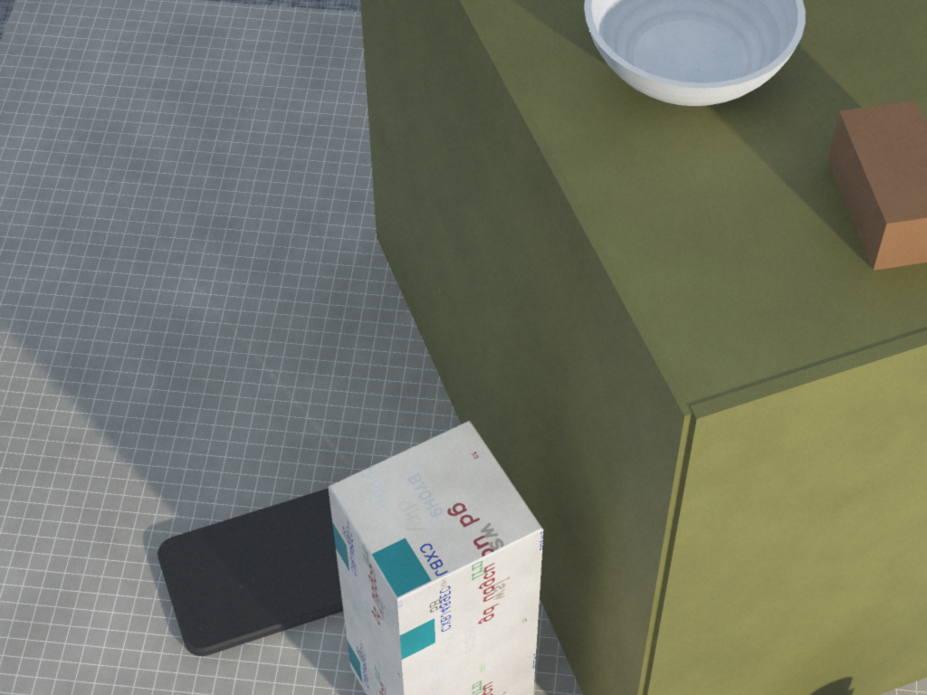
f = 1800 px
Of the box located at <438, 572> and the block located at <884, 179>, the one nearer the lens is the block.
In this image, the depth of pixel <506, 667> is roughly 0.913 m.
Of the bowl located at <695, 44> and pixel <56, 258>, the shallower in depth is the bowl located at <695, 44>.
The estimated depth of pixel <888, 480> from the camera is 0.767 m.
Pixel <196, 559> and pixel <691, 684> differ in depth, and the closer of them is pixel <691, 684>.
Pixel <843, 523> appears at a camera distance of 0.784 m.
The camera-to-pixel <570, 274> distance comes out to 0.757 m.
